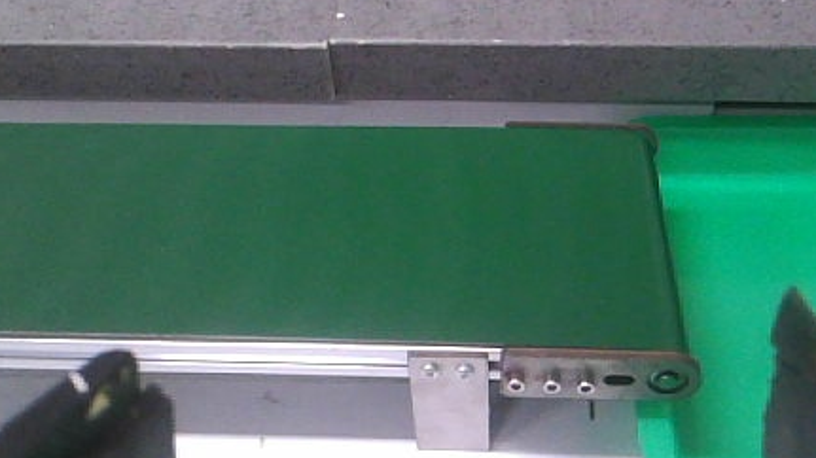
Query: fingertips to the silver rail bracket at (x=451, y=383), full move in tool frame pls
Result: 0.001 m left, 0.159 m down, 0.239 m forward
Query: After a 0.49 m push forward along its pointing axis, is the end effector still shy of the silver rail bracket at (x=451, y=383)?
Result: No
